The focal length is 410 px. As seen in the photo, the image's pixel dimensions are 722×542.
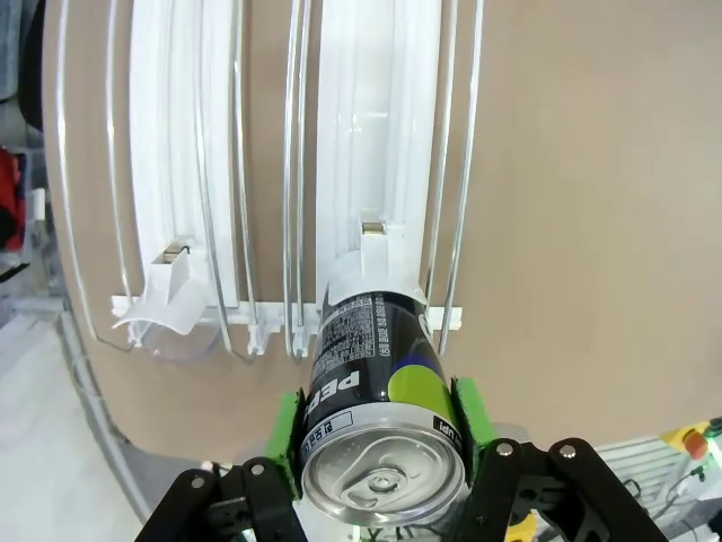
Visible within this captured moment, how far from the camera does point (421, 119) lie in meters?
0.215

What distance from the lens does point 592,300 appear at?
0.912 ft

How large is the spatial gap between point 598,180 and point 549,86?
0.072 m

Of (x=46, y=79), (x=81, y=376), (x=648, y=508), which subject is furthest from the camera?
(x=81, y=376)

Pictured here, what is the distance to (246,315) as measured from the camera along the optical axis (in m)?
0.265

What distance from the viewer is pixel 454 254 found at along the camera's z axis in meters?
0.258

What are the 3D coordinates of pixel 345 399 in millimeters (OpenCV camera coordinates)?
(-7, 32, 121)

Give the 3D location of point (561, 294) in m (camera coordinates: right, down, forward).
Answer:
(0.139, 0.001, 0.274)

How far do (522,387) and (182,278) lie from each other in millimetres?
265

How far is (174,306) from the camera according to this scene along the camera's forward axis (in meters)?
0.207

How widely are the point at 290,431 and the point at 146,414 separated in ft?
0.858

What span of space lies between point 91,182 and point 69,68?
83mm

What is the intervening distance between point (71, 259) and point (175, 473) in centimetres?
173.7

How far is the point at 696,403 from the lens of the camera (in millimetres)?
344

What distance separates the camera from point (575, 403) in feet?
1.058

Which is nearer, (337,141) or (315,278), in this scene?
(337,141)

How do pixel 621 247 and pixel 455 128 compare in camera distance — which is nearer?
pixel 455 128

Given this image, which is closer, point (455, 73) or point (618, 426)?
point (455, 73)

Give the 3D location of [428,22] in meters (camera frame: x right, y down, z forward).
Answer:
(0.033, -0.150, 0.190)

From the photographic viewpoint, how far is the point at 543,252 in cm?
25.9

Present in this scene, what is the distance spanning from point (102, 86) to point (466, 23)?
8.90 inches

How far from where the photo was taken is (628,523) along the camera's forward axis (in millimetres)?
70

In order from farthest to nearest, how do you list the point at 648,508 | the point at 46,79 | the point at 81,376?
the point at 81,376, the point at 648,508, the point at 46,79
